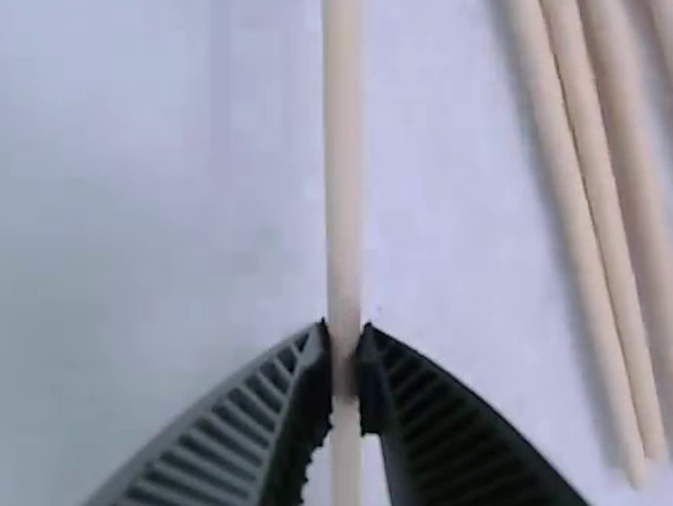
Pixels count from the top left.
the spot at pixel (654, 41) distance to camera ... 14.6 cm.
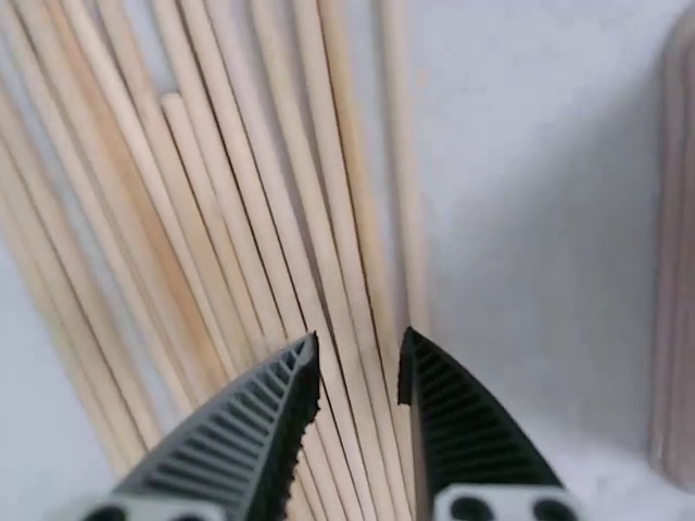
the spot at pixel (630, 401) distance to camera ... 15.7 cm.
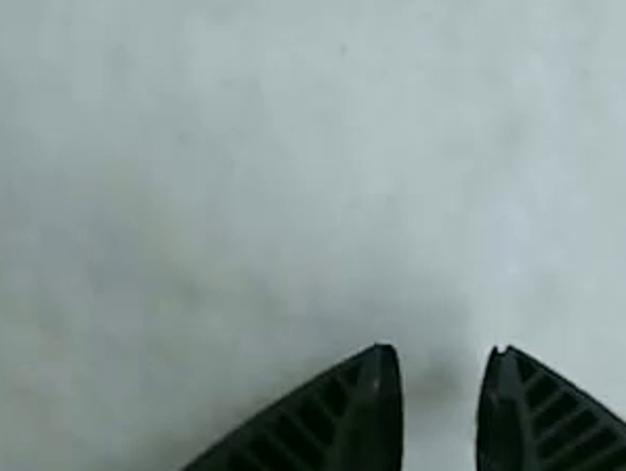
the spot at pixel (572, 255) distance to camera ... 14.5 cm.
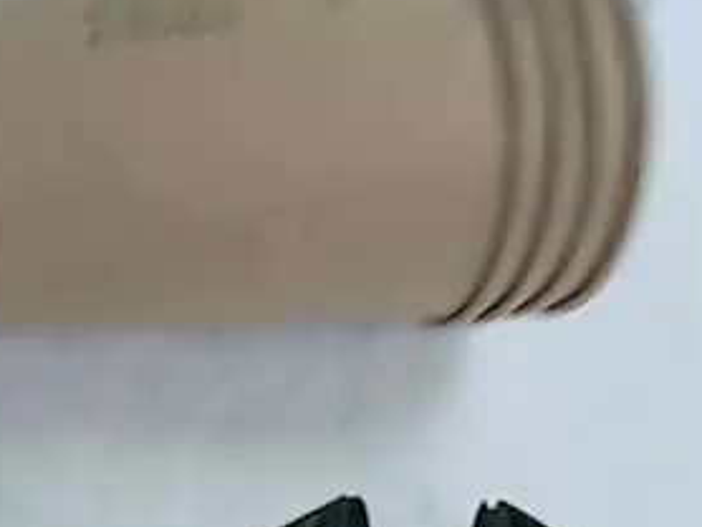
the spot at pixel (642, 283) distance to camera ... 32.5 cm.
